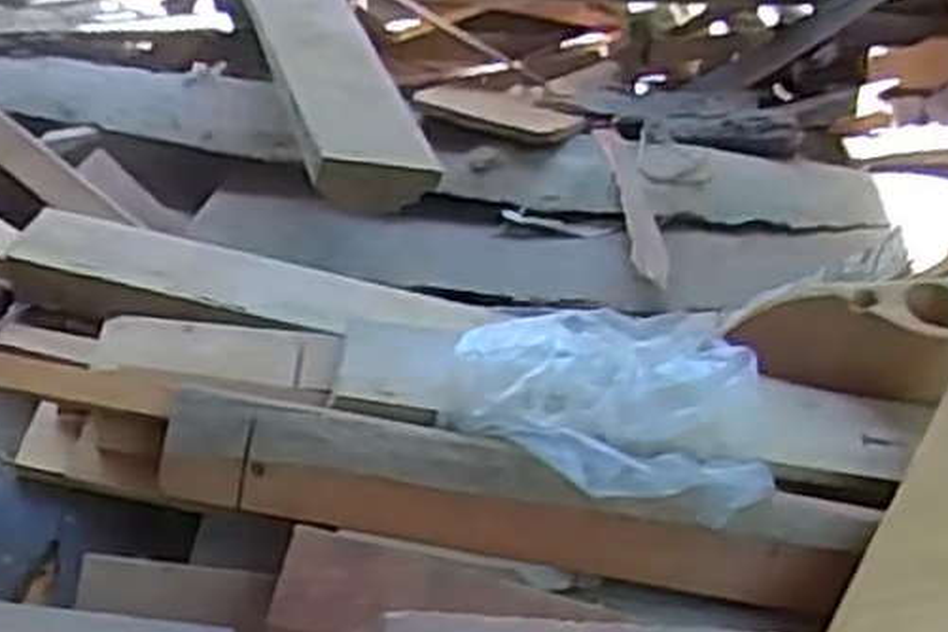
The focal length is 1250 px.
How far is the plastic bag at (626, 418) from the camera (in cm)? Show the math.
Edge pixels: (443, 403), (775, 485)
Physical size ≈ 17.2 cm
Size in pixels = √((775 − 443)² + (485 − 403)²) = 342 px
Distance = focal length × physical size ÷ size in pixels = 1250 × 17.2 ÷ 342 = 62.9 cm
